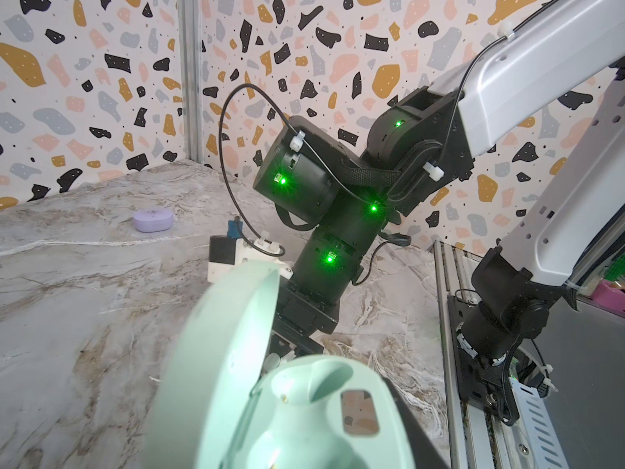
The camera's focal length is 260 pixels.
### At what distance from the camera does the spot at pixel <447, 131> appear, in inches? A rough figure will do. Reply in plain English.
The spot at pixel <447, 131> is at a depth of 8 inches.

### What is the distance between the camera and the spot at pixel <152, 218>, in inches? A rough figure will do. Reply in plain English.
The range from the camera to the spot at pixel <152, 218> is 18 inches.

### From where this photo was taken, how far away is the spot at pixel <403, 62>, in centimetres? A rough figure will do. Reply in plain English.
The z-distance from the camera to the spot at pixel <403, 62> is 57 centimetres.

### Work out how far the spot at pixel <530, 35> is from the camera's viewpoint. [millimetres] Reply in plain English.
The spot at pixel <530, 35> appears at a camera distance of 197 millimetres.

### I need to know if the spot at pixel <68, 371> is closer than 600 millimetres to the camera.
yes

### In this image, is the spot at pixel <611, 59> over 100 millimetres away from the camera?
yes

